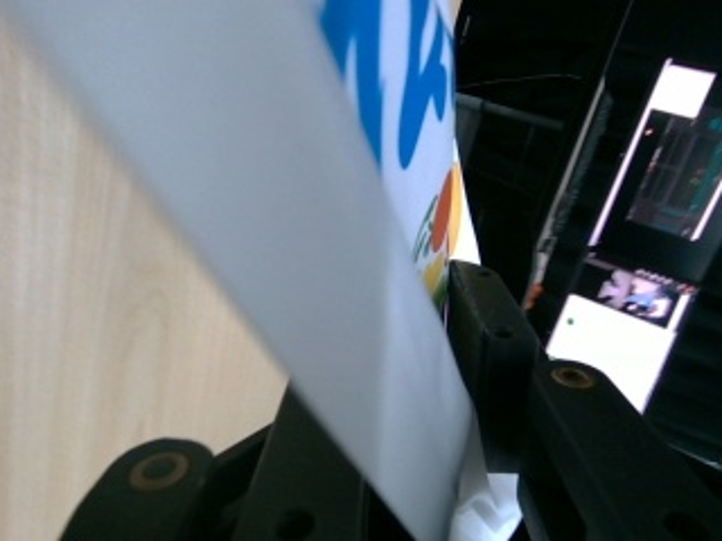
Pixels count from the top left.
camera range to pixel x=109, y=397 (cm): 24.7
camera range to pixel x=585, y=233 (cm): 157.9
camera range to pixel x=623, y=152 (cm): 150.1
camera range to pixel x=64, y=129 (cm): 17.9
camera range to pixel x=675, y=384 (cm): 170.1
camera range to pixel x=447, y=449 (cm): 7.3
